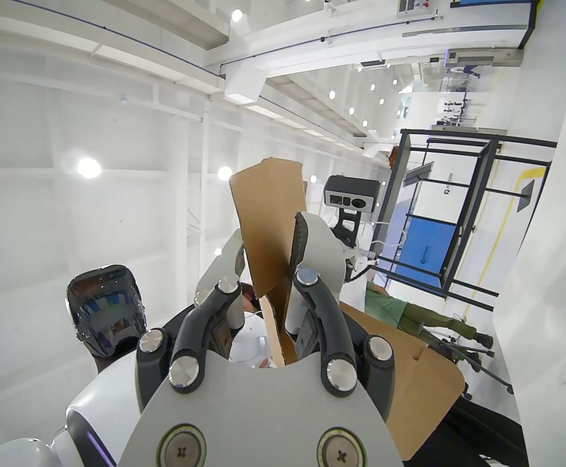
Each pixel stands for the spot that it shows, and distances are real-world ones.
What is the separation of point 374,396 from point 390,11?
3811 mm

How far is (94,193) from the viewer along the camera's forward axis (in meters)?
2.826

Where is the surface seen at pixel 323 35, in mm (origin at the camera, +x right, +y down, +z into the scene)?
(647, -2569, 2687)

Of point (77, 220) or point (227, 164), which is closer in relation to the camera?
point (77, 220)

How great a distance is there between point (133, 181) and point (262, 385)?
374.8cm

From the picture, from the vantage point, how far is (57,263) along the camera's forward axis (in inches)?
103.68

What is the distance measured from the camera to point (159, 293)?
3448 millimetres

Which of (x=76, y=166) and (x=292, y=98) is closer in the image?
(x=76, y=166)

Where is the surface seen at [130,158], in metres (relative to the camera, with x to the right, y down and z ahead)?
(-2.109, -1.011, 3.050)

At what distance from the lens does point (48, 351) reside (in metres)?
2.570

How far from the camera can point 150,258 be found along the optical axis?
3314 millimetres

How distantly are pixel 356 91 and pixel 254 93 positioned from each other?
9.592 feet

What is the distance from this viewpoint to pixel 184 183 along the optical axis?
3.454 metres

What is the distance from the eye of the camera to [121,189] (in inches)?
118.64

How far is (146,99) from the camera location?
309.0 centimetres

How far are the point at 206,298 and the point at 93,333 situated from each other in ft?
1.808

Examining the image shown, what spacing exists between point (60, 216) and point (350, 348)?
3.781 metres

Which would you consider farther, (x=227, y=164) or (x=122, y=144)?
(x=227, y=164)

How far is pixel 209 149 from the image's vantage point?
3692 millimetres

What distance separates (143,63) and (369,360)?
3.874 metres

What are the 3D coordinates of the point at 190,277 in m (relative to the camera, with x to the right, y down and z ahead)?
(-1.487, 0.881, 3.739)
